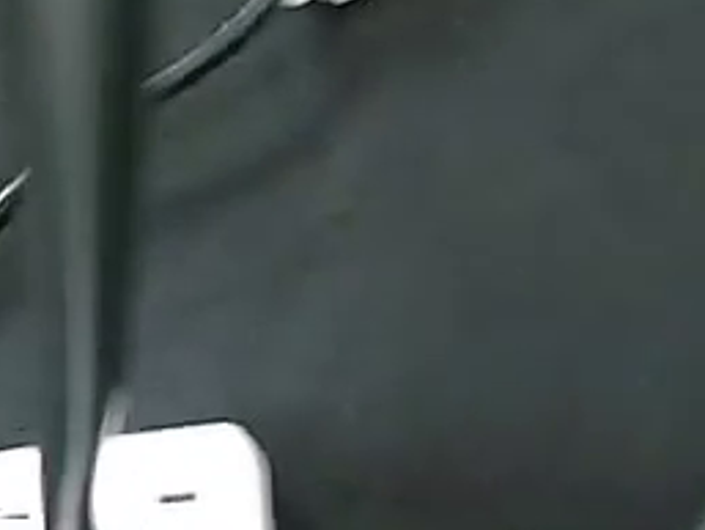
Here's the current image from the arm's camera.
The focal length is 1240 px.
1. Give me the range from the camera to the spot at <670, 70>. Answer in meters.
I'd estimate 0.196m.
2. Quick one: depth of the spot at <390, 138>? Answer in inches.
Close to 7.5in.
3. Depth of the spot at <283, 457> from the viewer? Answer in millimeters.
Somewhere near 178mm.
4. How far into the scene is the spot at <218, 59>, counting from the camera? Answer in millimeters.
191mm from the camera.
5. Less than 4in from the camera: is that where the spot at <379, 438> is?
No
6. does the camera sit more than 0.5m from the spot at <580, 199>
No
